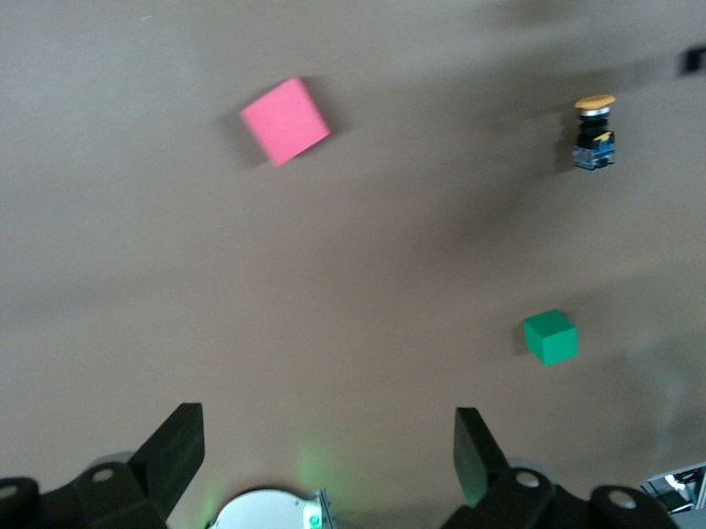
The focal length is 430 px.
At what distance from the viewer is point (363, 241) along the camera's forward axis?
0.520m

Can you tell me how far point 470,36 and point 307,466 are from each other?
2.036ft

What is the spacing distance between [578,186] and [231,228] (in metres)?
0.432

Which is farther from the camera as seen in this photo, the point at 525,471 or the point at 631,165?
the point at 631,165

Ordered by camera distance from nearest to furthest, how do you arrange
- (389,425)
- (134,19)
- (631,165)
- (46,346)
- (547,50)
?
(134,19), (547,50), (46,346), (631,165), (389,425)

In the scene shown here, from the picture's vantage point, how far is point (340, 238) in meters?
0.514

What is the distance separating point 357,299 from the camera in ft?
1.811

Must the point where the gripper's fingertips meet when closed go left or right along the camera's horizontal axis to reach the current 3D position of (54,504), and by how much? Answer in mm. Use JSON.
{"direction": "left", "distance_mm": 62}

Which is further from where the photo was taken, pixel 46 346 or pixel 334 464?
pixel 334 464

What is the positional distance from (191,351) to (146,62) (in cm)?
33.2

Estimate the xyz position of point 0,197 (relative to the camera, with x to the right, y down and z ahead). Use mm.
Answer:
(-364, -73, 434)

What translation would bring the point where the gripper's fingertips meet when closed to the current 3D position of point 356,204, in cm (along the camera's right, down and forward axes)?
(1.1, -13.8, 33.6)

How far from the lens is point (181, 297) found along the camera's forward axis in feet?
1.674

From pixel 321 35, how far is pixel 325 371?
41.0 centimetres

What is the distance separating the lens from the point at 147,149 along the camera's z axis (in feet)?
1.438

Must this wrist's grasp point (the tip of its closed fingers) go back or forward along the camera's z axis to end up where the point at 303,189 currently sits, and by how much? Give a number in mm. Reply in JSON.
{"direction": "forward", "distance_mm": 318}

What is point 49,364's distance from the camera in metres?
0.517

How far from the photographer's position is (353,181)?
48.8cm

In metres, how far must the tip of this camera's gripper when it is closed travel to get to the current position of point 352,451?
0.542

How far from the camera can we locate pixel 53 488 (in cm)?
59.5

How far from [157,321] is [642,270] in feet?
2.181

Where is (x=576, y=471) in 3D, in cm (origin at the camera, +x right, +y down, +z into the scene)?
(40.3, 37.0, 77.5)

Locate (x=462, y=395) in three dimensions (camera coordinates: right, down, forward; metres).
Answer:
(0.162, 0.192, 0.650)

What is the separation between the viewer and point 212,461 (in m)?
0.621

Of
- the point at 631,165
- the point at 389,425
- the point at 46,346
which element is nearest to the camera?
the point at 46,346

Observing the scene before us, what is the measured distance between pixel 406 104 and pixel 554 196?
22.9 centimetres

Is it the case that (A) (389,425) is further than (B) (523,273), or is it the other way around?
(A) (389,425)
